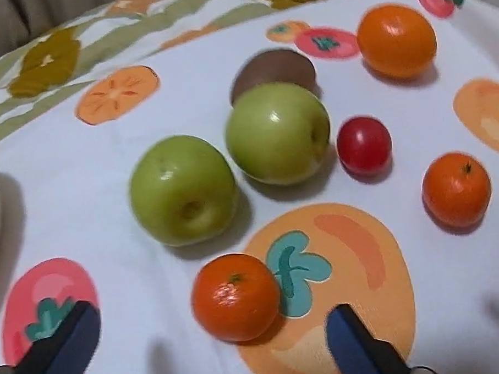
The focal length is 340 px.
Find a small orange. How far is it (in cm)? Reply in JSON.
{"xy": [237, 292], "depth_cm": 12.7}
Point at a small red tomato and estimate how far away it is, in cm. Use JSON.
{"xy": [362, 141], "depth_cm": 16.1}
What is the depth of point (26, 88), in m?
0.759
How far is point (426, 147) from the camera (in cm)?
17.5
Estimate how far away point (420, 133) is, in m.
0.182
